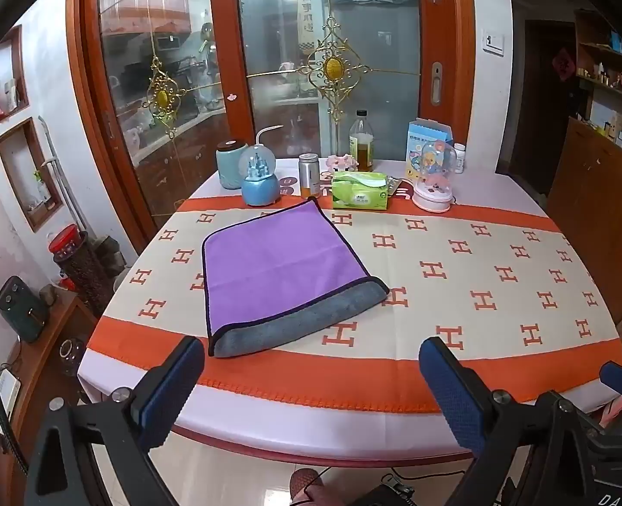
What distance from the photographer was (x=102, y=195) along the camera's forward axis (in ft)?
3.657

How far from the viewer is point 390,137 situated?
889 mm

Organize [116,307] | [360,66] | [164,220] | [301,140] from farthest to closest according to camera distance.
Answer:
1. [164,220]
2. [301,140]
3. [360,66]
4. [116,307]

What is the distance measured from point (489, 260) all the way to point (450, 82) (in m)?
0.641

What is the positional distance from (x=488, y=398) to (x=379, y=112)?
960 mm

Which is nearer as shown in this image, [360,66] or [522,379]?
[522,379]

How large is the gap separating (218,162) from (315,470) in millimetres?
1115

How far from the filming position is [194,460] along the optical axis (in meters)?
0.752

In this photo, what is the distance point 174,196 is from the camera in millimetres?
1199

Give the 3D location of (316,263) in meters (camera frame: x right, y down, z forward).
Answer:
(0.011, 0.020, 0.493)

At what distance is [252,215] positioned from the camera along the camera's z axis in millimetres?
646

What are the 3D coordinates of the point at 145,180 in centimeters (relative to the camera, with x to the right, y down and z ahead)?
(-84.0, -38.1, 113.9)

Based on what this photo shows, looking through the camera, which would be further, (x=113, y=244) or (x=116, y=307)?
(x=113, y=244)

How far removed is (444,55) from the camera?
623 millimetres

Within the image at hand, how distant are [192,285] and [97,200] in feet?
4.092

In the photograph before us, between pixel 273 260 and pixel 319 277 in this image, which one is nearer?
pixel 319 277

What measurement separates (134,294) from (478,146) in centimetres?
115.2

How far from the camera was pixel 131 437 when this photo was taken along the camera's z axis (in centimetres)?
4.6

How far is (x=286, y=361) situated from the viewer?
352mm

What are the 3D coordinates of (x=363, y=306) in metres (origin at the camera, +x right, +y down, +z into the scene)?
(0.081, 0.082, 0.404)

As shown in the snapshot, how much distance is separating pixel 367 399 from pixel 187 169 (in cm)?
116.6

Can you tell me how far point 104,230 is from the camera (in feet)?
4.207

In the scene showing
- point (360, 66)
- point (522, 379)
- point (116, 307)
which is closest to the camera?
point (522, 379)
